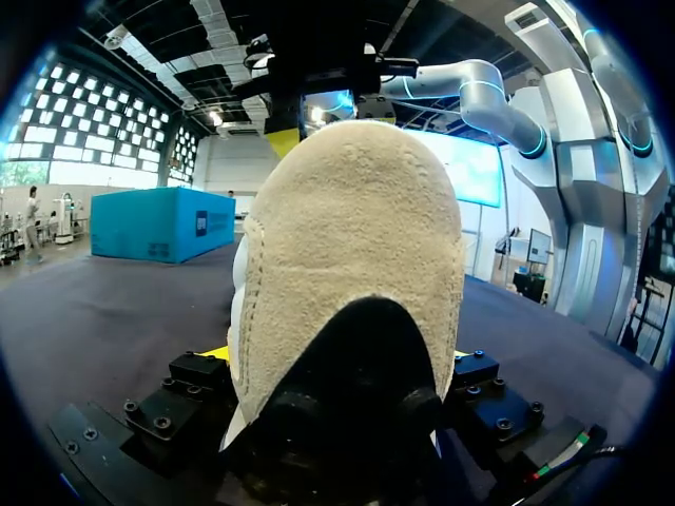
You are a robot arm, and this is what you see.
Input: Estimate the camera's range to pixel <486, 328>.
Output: In camera coordinates, pixel <486, 328> has a depth of 0.200 meters.
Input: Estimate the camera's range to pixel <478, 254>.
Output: In camera coordinates, pixel <478, 254> has a depth of 2.914 meters.
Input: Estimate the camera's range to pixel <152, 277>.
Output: In camera coordinates, pixel <152, 277> has a depth of 0.241 meters.
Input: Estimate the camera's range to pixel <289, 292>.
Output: In camera coordinates, pixel <289, 292> has a depth of 0.052 meters.
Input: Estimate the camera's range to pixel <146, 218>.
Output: In camera coordinates, pixel <146, 218> has a depth of 0.296 meters.
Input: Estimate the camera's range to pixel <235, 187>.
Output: In camera coordinates, pixel <235, 187> has a depth of 5.444 meters.
